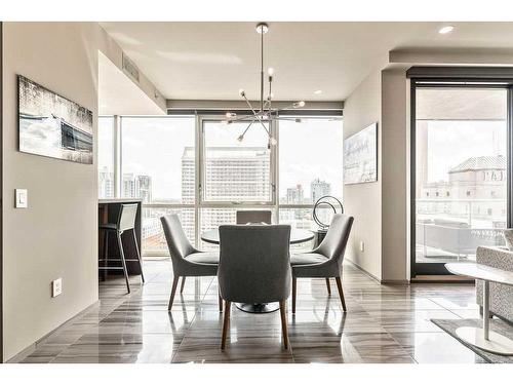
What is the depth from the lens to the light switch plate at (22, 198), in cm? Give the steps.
Opposite edges: (21, 188), (21, 208)
True size across the line of sight ~ 12.3 cm
Size in pixels = 208 - 188 = 20 px
Focal length ~ 310 px
Distance from the camera = focal length * true size / size in pixels = 310 * 12.3 / 20 = 190.7 cm
